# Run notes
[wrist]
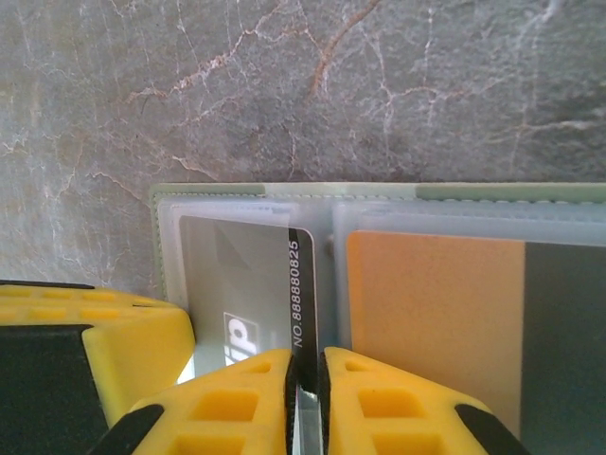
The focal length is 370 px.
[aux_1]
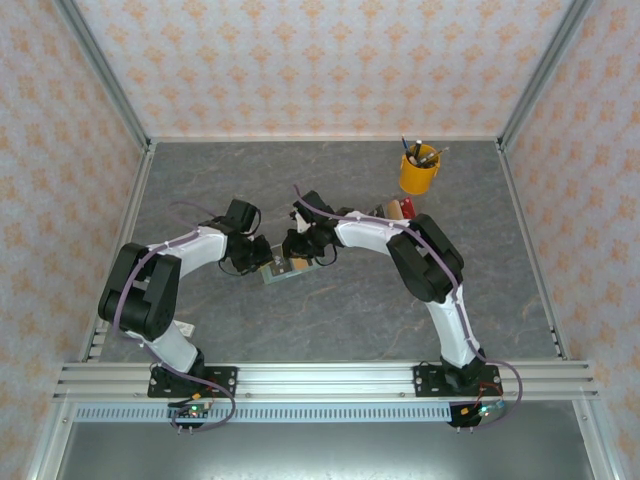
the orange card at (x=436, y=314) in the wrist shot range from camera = 74 mm
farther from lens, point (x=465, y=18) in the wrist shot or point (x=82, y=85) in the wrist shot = point (x=82, y=85) in the wrist shot
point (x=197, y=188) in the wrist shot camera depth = 125 mm
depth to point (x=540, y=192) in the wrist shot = 67 mm
